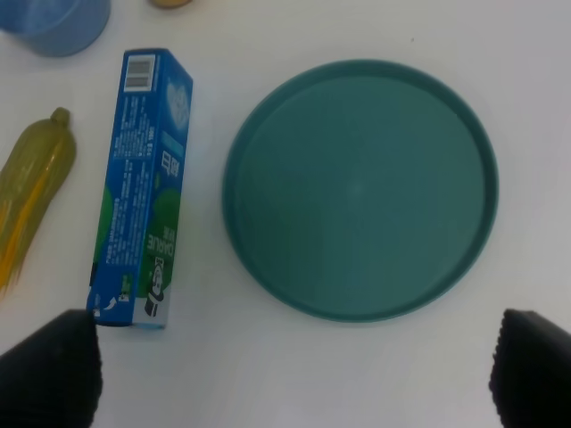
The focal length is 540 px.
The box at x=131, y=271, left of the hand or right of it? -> Left.
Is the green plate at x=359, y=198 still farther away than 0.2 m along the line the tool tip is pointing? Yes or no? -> Yes.
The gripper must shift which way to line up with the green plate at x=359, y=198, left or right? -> Right.
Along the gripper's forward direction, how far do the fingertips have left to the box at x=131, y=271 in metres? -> About 0.280 m.
